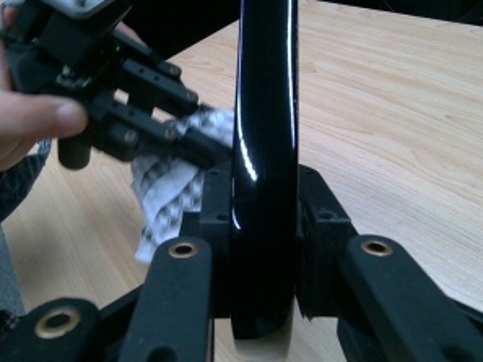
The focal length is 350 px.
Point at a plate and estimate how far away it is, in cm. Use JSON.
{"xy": [264, 94], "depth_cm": 8.1}
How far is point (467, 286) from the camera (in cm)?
23.2
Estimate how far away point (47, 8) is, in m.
0.164
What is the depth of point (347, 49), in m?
0.483
